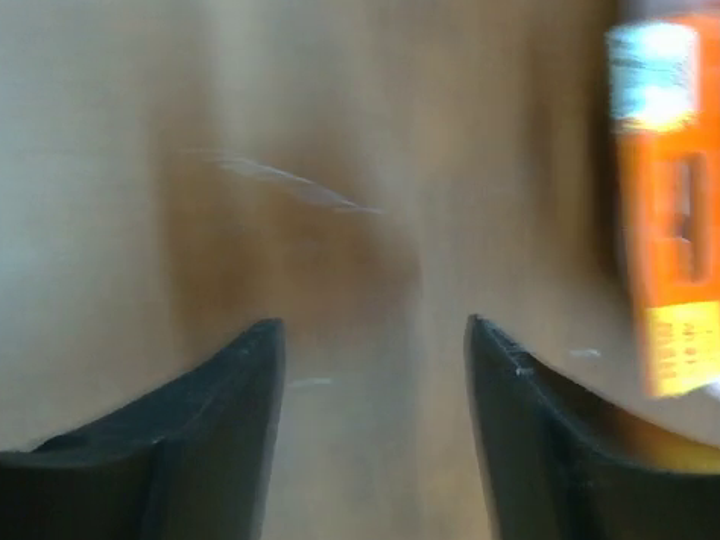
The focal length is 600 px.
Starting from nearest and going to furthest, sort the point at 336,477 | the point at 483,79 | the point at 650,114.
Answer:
the point at 650,114 < the point at 483,79 < the point at 336,477

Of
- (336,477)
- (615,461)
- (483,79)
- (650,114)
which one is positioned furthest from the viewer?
(336,477)

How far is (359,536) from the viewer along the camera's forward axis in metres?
0.20

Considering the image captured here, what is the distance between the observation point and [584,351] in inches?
8.20

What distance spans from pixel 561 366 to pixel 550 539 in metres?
0.13

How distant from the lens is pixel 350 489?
0.631 ft

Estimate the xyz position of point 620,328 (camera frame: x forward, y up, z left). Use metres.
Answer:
(0.211, -0.021, -0.093)

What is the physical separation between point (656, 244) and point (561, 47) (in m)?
0.07

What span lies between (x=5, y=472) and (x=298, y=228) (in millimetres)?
123

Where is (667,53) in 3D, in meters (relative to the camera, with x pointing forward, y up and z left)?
(0.134, 0.050, -0.071)

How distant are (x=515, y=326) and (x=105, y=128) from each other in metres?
0.14

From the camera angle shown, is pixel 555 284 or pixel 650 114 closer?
pixel 650 114

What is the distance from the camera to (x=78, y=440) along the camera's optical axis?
77 mm

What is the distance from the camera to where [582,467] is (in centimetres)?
7.0

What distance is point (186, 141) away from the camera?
0.15 metres

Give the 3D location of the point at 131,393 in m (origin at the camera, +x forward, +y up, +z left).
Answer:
(0.161, -0.033, 0.061)

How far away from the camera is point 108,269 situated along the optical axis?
15.1 centimetres

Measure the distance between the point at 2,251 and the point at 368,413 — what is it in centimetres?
10.9

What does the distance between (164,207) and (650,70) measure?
122 mm

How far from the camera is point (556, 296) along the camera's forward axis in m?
0.20

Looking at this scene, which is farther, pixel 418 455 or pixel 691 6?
pixel 418 455

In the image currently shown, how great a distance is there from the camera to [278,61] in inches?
5.91

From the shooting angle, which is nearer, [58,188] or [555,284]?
[58,188]
